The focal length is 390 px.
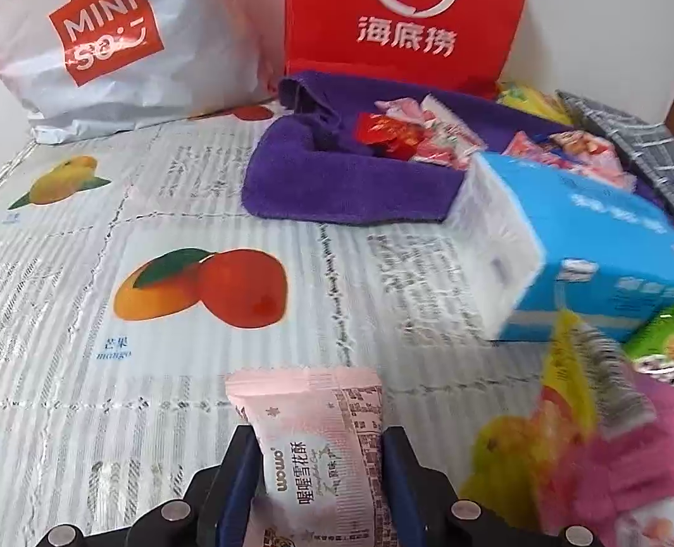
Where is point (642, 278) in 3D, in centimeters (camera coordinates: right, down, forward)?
(14.1, -0.5, 13.9)

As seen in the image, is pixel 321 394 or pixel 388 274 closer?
pixel 321 394

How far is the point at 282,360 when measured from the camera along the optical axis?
149 millimetres

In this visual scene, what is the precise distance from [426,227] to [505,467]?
0.466ft

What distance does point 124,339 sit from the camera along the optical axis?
5.79 inches

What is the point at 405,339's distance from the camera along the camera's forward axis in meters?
0.163

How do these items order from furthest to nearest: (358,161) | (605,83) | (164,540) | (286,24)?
(605,83) > (286,24) > (358,161) > (164,540)

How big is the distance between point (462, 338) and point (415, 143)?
0.149 m

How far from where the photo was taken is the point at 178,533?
58 millimetres

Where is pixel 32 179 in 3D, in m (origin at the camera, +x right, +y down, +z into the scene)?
(-0.248, -0.092, 0.245)

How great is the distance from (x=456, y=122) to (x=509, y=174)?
5.38 inches

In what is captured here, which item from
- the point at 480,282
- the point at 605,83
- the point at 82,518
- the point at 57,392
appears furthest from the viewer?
the point at 605,83

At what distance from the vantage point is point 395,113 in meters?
0.287

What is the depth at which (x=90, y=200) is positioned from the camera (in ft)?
0.728

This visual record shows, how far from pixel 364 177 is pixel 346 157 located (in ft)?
0.048

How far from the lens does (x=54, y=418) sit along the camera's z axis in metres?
0.115

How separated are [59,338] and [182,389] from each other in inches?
2.79

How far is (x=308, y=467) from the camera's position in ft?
0.315

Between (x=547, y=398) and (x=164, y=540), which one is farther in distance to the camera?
(x=547, y=398)

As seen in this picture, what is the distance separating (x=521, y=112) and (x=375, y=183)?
285 millimetres

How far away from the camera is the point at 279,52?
1.333 feet

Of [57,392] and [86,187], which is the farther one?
[86,187]

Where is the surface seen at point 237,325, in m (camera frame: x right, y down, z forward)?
(-0.042, 0.021, 0.159)
